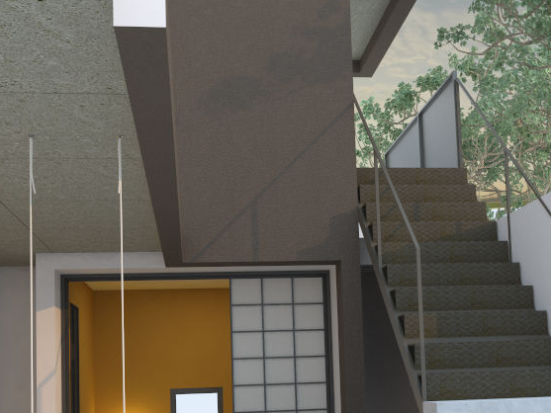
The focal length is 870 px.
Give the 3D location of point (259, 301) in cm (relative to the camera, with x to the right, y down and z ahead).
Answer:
(-16, 93, 851)

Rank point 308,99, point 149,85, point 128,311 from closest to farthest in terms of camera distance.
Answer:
1. point 149,85
2. point 308,99
3. point 128,311

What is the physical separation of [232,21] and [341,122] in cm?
135

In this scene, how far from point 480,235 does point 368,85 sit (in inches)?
546

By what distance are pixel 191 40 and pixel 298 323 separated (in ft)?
9.29

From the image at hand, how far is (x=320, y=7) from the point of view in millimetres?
8338

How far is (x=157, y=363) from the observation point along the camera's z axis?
10928mm

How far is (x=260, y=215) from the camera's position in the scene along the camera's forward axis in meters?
7.89

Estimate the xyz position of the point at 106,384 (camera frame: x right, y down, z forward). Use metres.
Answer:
(-2.11, 2.22, 10.82)

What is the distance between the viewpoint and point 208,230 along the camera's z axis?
7.81 meters

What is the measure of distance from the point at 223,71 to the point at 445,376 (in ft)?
12.1

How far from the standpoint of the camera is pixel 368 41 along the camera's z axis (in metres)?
11.4

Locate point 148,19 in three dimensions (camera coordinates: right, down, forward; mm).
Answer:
(-382, -563, 2759)

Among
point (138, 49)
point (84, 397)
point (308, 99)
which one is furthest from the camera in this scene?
point (84, 397)

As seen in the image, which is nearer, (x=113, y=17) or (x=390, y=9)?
(x=113, y=17)

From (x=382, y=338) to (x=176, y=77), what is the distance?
3.06 m

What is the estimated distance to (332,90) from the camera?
8.19 metres

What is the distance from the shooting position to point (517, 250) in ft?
23.3

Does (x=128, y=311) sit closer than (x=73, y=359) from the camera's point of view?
No

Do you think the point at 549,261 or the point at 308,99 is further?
the point at 308,99

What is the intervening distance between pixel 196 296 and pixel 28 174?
620 centimetres

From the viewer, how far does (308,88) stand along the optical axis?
8174 mm

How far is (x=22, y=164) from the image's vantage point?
4.89 m
